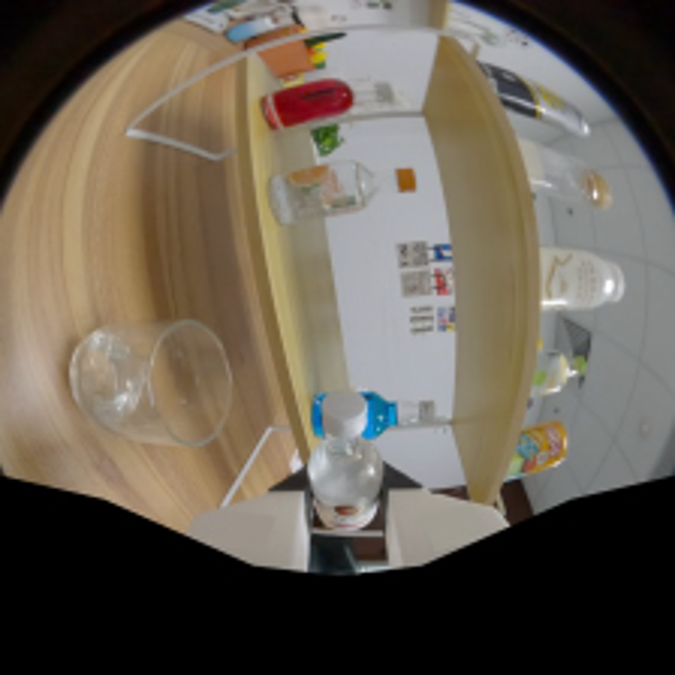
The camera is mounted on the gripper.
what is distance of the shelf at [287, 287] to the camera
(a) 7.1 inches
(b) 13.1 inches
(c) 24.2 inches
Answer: (a) 7.1 inches
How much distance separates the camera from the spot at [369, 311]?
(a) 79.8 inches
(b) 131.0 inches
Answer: (a) 79.8 inches
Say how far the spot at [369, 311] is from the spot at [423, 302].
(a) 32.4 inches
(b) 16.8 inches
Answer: (b) 16.8 inches
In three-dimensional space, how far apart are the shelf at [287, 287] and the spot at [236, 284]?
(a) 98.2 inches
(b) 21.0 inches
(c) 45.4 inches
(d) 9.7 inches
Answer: (d) 9.7 inches
